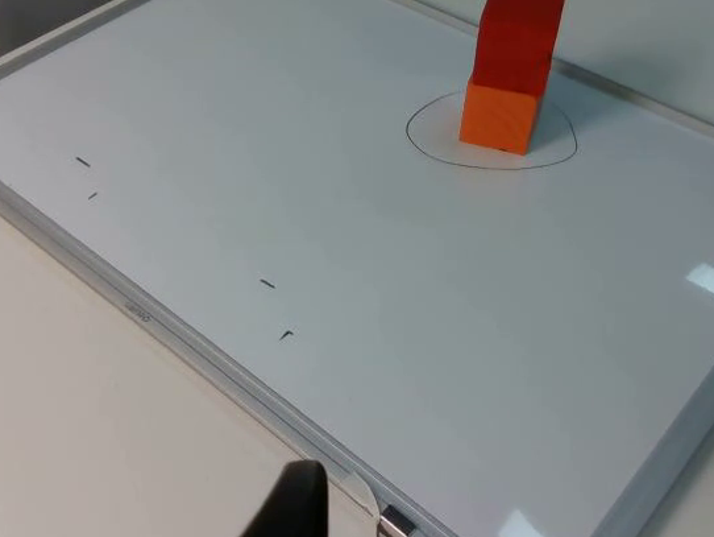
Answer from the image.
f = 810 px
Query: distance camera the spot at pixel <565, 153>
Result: 58.5 centimetres
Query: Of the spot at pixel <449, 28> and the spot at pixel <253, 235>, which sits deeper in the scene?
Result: the spot at pixel <449, 28>
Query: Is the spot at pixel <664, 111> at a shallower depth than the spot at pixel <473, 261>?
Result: no
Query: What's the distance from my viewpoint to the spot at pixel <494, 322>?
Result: 48.3 centimetres
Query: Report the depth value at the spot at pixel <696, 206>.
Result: 54.6 centimetres
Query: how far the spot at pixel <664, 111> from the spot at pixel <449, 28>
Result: 19.5 centimetres
